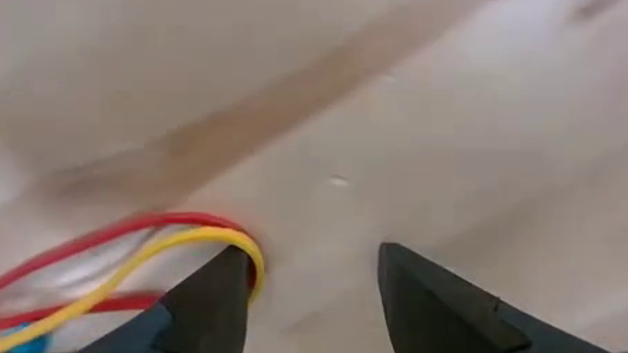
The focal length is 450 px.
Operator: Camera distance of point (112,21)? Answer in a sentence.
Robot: The range from the camera to point (112,21) is 3 inches.
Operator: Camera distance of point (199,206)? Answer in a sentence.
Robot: The range from the camera to point (199,206) is 4 inches.
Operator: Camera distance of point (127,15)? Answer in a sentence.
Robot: The range from the camera to point (127,15) is 3 inches.
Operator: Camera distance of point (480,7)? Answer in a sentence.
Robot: The range from the camera to point (480,7) is 4 inches.
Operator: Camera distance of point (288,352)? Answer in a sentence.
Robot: The range from the camera to point (288,352) is 5 inches.
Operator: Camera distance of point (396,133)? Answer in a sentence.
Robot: The range from the camera to point (396,133) is 4 inches.
